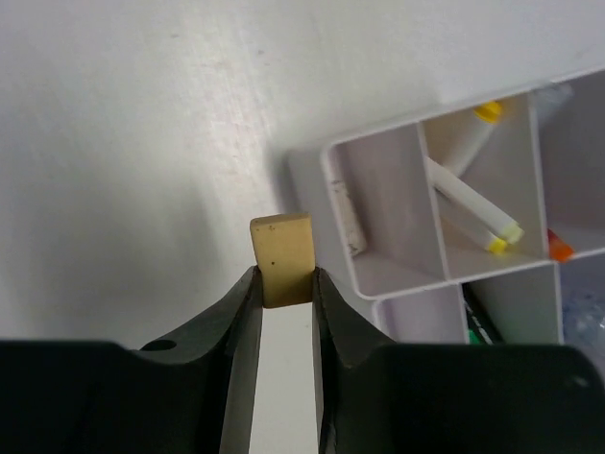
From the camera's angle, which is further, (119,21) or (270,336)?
(270,336)

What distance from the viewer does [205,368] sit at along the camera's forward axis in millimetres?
62

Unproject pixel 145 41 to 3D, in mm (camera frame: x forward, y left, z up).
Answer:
(223, 93, 110)

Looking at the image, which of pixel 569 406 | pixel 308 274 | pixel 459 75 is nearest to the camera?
pixel 569 406

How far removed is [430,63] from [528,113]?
12.4cm

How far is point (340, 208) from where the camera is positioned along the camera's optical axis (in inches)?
11.05

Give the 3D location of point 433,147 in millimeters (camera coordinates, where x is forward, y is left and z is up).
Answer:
(243, -85, 51)

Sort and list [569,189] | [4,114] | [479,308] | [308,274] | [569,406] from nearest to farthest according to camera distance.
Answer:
1. [569,406]
2. [308,274]
3. [4,114]
4. [569,189]
5. [479,308]

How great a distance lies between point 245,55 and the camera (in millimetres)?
243

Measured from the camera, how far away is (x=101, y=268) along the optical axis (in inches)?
9.26

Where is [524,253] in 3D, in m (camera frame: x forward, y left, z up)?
(0.216, -0.129, -0.016)

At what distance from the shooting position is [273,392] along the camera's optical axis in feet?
0.957

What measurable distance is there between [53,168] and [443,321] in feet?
0.839

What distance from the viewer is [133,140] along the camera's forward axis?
230mm

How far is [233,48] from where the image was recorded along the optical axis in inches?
9.46

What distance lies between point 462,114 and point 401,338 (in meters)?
0.184

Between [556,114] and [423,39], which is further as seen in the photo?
[423,39]

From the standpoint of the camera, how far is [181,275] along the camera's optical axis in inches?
9.96

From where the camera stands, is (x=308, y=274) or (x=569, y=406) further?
(x=308, y=274)

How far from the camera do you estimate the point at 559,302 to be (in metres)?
0.218

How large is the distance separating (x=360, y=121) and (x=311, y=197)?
0.264ft

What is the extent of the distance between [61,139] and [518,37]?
0.352 m

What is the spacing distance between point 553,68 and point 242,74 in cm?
28.0
